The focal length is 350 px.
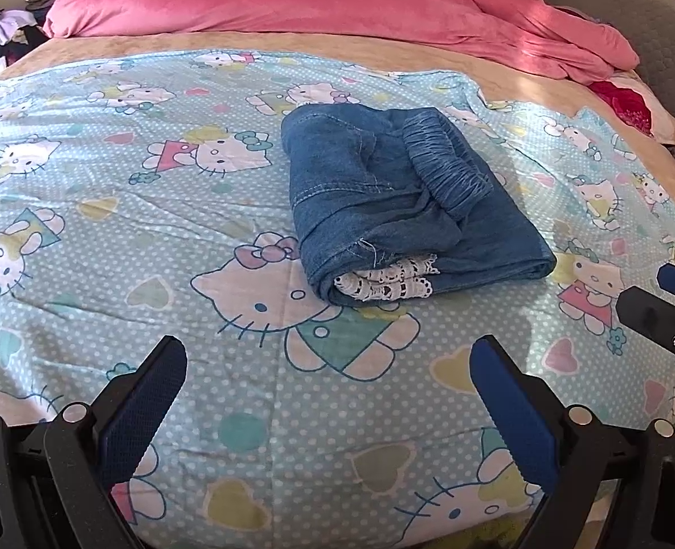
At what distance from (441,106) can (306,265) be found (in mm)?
361

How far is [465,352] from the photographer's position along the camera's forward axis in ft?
0.65

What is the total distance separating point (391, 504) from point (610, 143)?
712mm

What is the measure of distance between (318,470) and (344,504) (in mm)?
24

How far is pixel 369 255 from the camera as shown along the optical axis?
185mm

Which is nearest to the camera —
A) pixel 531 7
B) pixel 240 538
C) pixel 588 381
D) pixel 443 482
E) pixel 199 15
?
pixel 240 538

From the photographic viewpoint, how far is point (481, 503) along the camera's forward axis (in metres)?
0.15

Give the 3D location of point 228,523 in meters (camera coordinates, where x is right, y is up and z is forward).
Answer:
(-0.051, -0.124, 0.135)

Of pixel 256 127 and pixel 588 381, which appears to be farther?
pixel 256 127

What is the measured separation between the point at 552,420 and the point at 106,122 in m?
0.44

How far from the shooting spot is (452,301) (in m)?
0.22

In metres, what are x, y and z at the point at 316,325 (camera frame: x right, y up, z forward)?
(-0.012, -0.029, 0.198)

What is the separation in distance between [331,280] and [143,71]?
0.47m

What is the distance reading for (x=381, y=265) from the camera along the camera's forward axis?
201 millimetres

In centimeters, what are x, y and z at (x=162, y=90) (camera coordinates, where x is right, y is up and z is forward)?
(-22.6, 23.3, 36.5)

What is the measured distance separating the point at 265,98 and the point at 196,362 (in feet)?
1.06

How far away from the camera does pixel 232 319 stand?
7.58 inches

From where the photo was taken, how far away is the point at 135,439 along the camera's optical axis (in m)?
0.07

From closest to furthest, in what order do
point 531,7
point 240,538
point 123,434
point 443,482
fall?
1. point 123,434
2. point 240,538
3. point 443,482
4. point 531,7

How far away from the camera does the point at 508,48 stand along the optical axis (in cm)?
74.9

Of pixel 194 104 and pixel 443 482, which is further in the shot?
pixel 194 104

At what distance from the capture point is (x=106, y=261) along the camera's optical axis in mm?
202

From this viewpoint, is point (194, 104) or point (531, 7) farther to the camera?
point (531, 7)
